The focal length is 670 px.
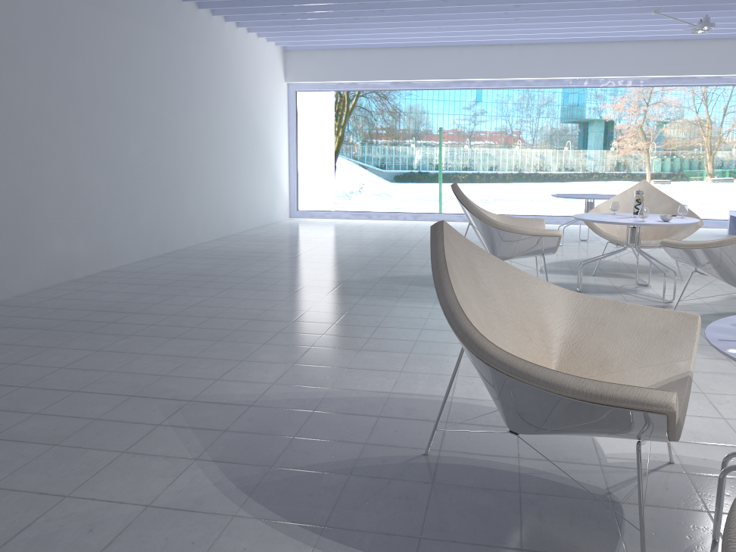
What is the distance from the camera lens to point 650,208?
573 cm

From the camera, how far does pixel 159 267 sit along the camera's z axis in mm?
5714

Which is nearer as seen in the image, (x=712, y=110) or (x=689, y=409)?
(x=689, y=409)

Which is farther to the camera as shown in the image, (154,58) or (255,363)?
(154,58)

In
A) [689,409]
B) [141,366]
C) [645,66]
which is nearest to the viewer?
[689,409]

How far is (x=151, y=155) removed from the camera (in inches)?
245

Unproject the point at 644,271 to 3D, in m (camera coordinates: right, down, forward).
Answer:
(2.33, -0.04, 5.67)

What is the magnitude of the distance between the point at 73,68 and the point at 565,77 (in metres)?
6.41

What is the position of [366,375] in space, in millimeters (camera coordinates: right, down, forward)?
(-5, 437, 2939)

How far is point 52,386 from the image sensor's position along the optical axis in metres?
2.78

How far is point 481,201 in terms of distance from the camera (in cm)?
1132

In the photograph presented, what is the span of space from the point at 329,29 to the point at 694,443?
23.2ft

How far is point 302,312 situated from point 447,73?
626cm

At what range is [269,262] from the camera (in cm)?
603

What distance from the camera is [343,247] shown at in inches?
278

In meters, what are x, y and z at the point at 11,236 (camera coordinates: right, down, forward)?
(-2.39, -0.26, 4.50)

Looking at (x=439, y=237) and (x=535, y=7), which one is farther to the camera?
(x=535, y=7)

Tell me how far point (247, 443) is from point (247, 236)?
586cm

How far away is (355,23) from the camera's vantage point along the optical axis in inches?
307

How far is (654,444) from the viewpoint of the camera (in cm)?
226

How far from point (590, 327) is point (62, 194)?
13.8 ft

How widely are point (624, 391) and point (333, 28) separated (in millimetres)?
7560

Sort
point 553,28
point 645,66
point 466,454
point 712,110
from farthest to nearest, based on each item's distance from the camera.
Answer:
point 712,110
point 645,66
point 553,28
point 466,454
